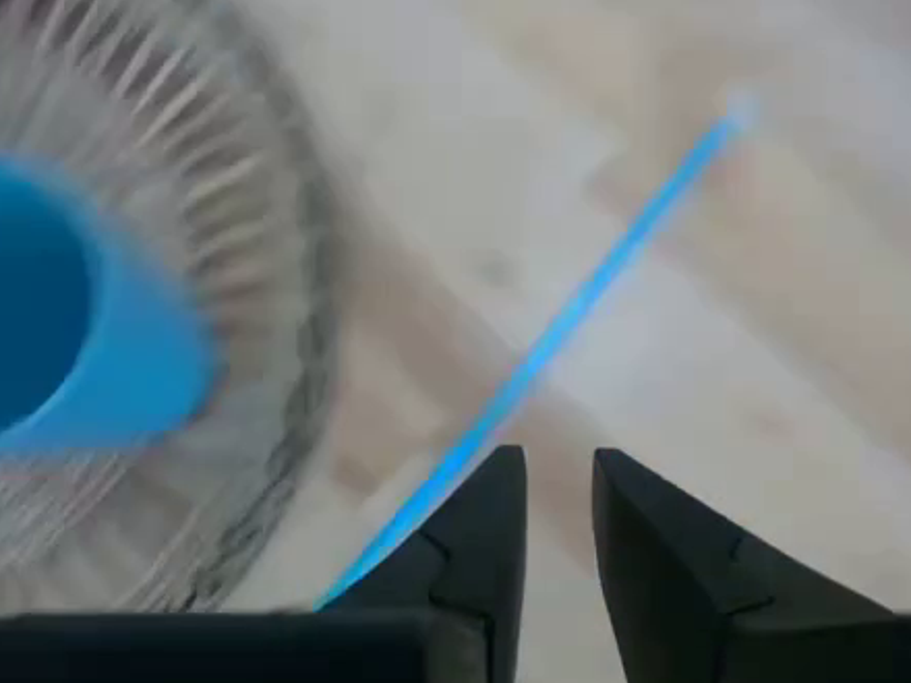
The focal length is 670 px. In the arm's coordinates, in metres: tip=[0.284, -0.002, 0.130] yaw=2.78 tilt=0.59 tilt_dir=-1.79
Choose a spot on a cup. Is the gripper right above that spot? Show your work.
Cup: at (23, 344)
Spot straight below the gripper: (562, 494)
Error right in the picture ≈ -0.178 m
Error up in the picture ≈ 0.048 m
Picture right, in the arm's axes = (cos(yaw), sin(yaw)) = (cos(2.78), sin(2.78)) = (-0.935, 0.354)
Picture up, in the arm's axes = (-sin(yaw), cos(yaw)) = (-0.354, -0.935)
Move = error right × picture right + error up × picture up = -0.178 × (-0.935, 0.354) + 0.048 × (-0.354, -0.935) = (0.149, -0.108) m
Goal = tip + move = (0.284, -0.002) + (0.149, -0.108) = (0.433, -0.110) m
Length of the move = √(0.149² + (-0.108)²) = 0.184 m
Lined up (within 0.02 m)? 0.184 ≥ 0.02, so no
